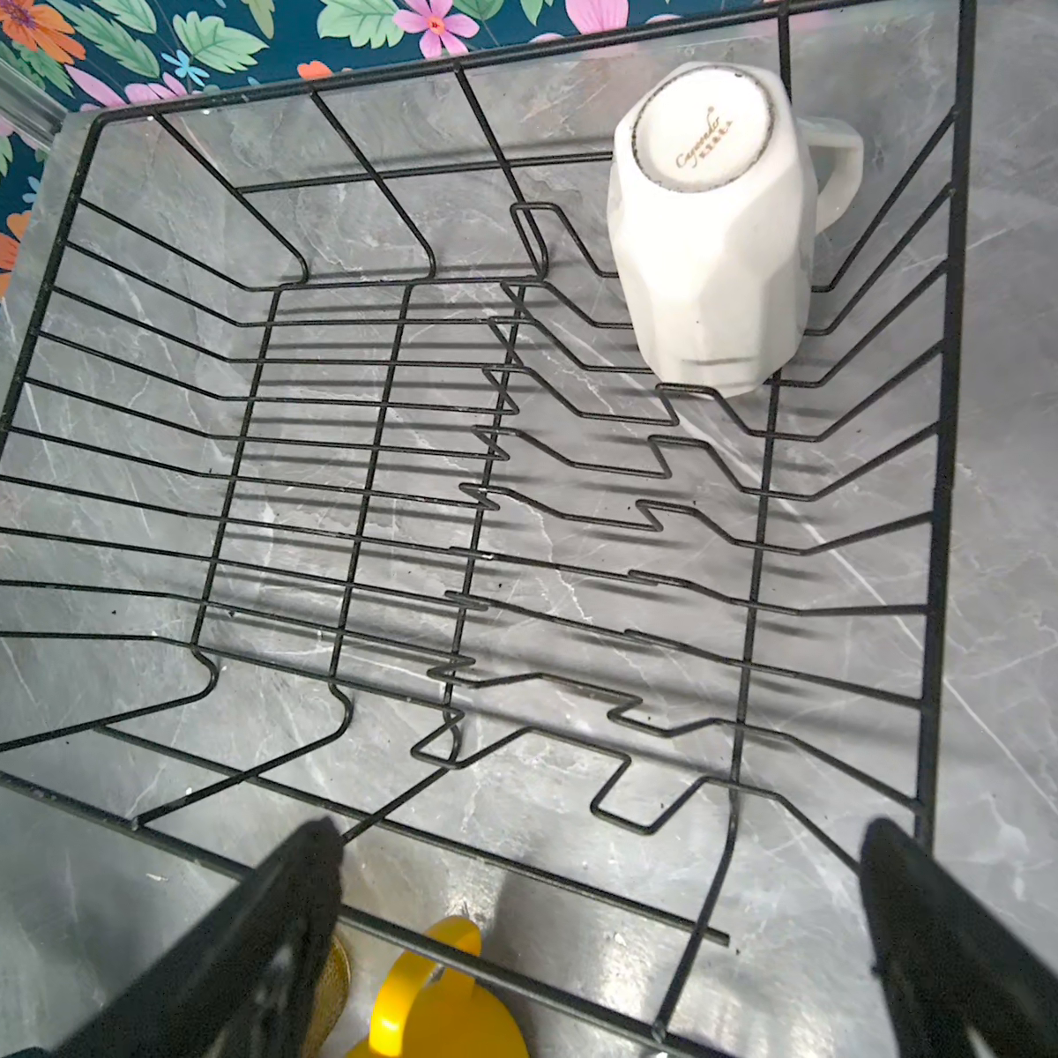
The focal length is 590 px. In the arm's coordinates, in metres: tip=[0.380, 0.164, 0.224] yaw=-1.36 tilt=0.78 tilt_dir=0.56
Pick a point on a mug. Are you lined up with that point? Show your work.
Mug: pixel (720, 211)
Where the gripper would land if lowered straight down: (727, 734)
Gap right in the image ≈ 0.023 m
Gap up in the image ≈ 0.158 m
Image right, in the arm's axes = (cos(yaw), sin(yaw)) = (cos(-1.36), sin(-1.36)) = (0.209, -0.978)
Image up, in the arm's axes = (-sin(yaw), cos(yaw)) = (0.978, 0.209)
Move = gap right * image right + gap up * image up = 0.023 * (0.209, -0.978) + 0.158 * (0.978, 0.209) = (0.159, 0.011) m
Target = tip + move = (0.380, 0.164) + (0.159, 0.011) = (0.539, 0.175) m
Distance to move = sqrt(0.159^2 + 0.011^2) = 0.159 m
Lined up (within 0.02 m)? 0.159 >= 0.02, so no
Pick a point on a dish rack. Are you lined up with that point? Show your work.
Dish rack: pixel (385, 487)
Where the gripper would land if lowered straight down: (727, 734)
Gap right in the image ≈ -0.201 m
Gap up in the image ≈ 0.134 m
Image right, in the arm's axes = (cos(yaw), sin(yaw)) = (cos(-1.36), sin(-1.36)) = (0.209, -0.978)
Image up, in the arm's axes = (-sin(yaw), cos(yaw)) = (0.978, 0.209)
Move = gap right * image right + gap up * image up = -0.201 * (0.209, -0.978) + 0.134 * (0.978, 0.209) = (0.089, 0.225) m
Target = tip + move = (0.380, 0.164) + (0.089, 0.225) = (0.469, 0.389) m
Distance to move = sqrt(0.089^2 + 0.225^2) = 0.242 m
Lined up (within 0.02 m)? 0.242 >= 0.02, so no
